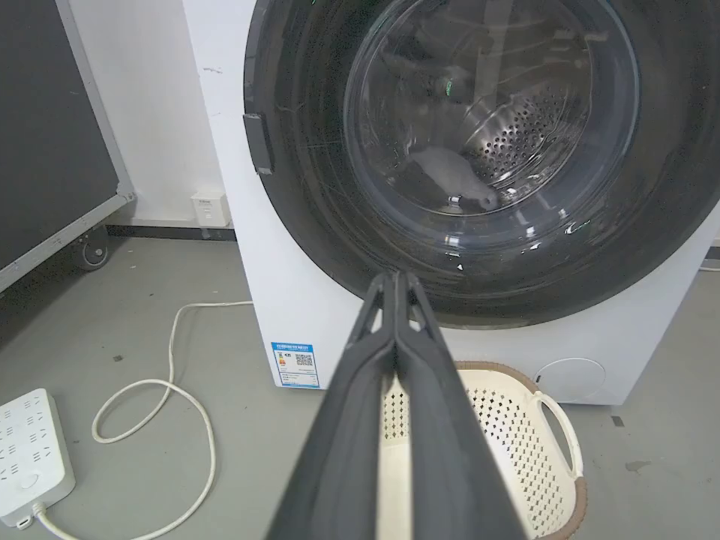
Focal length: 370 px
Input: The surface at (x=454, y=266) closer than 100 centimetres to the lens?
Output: yes
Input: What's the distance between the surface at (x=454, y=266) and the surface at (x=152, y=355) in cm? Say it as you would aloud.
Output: sixty-nine centimetres
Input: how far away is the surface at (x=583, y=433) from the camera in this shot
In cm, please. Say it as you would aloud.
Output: fifty-eight centimetres
